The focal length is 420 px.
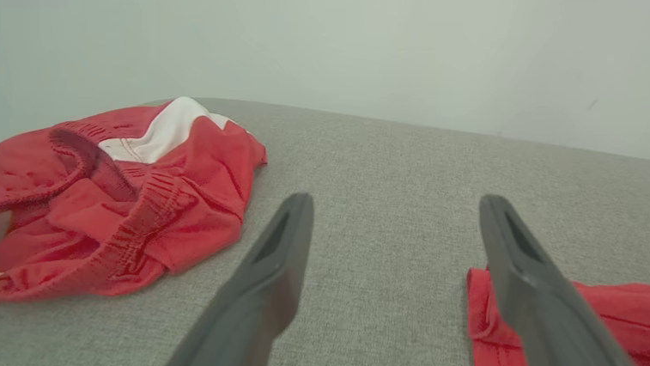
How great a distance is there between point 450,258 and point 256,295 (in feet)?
0.63

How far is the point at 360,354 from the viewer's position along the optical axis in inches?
7.77

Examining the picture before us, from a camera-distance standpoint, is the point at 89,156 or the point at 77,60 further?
the point at 77,60

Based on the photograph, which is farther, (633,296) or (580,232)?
(580,232)

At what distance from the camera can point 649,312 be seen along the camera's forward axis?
183 millimetres

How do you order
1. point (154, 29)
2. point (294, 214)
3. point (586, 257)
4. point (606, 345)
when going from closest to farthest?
point (606, 345) → point (294, 214) → point (586, 257) → point (154, 29)

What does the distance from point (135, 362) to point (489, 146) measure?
0.34 m

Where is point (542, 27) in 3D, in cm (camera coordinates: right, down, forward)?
(28.7, -20.6, 51.6)

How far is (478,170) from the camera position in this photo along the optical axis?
0.34 m

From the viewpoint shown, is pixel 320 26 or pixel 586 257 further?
pixel 320 26

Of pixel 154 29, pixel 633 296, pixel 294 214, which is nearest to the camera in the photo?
pixel 294 214

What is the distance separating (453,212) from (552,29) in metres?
0.38

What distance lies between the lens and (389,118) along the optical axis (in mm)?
627

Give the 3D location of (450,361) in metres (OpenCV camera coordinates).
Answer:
(0.061, 0.087, 0.192)

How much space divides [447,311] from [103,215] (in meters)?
0.20

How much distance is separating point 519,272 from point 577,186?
0.30 metres

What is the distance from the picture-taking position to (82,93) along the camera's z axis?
732 millimetres

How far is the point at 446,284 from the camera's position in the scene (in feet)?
0.75

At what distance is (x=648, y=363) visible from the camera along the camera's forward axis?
18.3 centimetres

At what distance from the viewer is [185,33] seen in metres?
0.64

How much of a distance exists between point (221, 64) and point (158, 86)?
4.59 inches

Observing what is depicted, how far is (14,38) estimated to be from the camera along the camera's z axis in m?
0.71

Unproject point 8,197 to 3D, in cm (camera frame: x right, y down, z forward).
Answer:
(-18.0, 0.8, 25.7)
